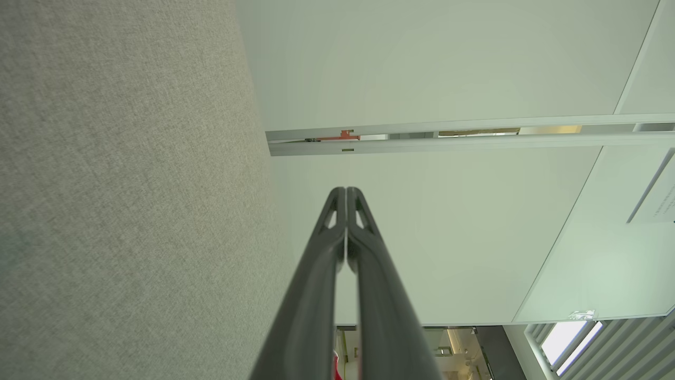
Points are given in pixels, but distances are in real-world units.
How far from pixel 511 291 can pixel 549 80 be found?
84.7cm

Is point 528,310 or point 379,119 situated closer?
point 379,119

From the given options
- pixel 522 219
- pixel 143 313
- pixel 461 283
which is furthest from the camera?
pixel 461 283

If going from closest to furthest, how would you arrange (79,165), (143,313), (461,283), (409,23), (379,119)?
(79,165)
(143,313)
(409,23)
(379,119)
(461,283)

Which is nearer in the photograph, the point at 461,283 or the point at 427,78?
the point at 427,78

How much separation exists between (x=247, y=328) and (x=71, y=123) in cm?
27.8

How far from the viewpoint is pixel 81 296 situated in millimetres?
130

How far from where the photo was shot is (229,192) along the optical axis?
0.921 ft

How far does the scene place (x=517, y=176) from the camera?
78.3 centimetres

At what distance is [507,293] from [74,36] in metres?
1.38

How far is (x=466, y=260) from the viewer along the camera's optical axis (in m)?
0.97

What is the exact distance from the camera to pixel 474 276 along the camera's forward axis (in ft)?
3.34

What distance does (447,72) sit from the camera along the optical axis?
0.65m

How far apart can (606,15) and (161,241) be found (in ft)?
3.11

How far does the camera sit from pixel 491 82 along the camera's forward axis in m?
0.66

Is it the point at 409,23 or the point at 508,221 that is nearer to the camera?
the point at 409,23

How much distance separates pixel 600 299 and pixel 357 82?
138.7cm

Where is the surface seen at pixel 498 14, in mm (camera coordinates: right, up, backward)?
(369, 389, -577)

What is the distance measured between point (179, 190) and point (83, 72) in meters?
0.10

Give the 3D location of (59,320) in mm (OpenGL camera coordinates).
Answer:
(-139, -69, -119)

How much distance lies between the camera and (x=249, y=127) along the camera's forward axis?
1.139ft

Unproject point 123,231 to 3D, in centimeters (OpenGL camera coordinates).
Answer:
(-13.3, -3.1, -15.5)

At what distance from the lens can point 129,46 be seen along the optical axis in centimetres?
16.2
